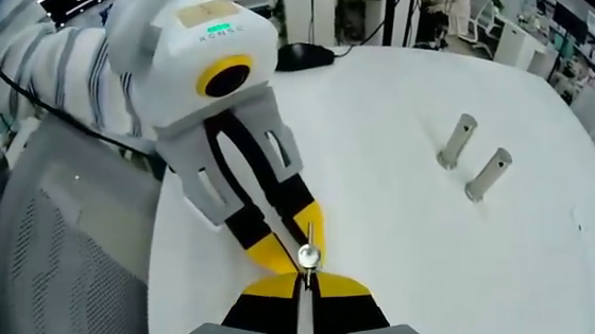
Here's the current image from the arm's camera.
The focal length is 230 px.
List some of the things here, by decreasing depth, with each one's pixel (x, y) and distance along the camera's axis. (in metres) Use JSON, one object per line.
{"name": "black computer mouse", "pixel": [291, 56], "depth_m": 0.336}
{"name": "metal cylinder", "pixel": [466, 125], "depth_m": 0.167}

